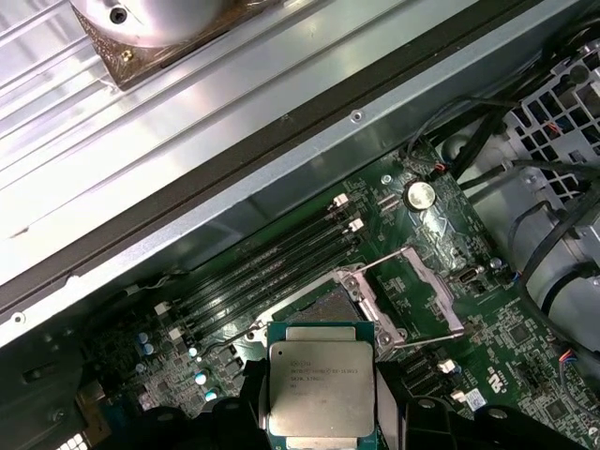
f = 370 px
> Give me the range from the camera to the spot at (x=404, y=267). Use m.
0.273 metres.
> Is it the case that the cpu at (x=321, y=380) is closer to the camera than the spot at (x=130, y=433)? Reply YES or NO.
NO.
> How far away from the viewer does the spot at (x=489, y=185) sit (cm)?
29.3 centimetres.
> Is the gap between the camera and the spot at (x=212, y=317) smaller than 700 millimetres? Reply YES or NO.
YES.
